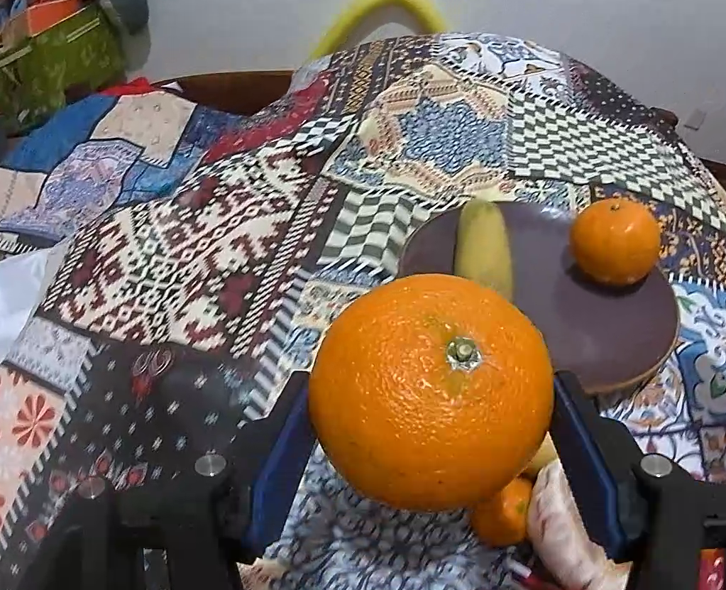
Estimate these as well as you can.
> Checking: how far is the small orange near (616, 241) from my camera right now? In centimetres, please. Tell me briefly.
Roughly 25.2 centimetres.
> Camera-to-point at (719, 505) range? In centimetres, please. Answer in a sentence.
It's 5.3 centimetres away.
> From where this photo was taken, how far away is the point at (272, 559)? In centimetres, please. Answer in a sentence.
That's 16.7 centimetres.
> Estimate the distance from the camera to the dark brown plate near (612, 332). In centimetres, please. Tell me briefly.
24.7 centimetres.
> Which has the lower depth value, the point at (91, 148) or the point at (312, 564)? Tell me briefly.
The point at (312, 564), by the look of it.
> Is the point at (276, 243) nearer the camera than the point at (369, 406), or is it the reverse? Answer in a sentence.
It looks like the point at (369, 406) is nearer.
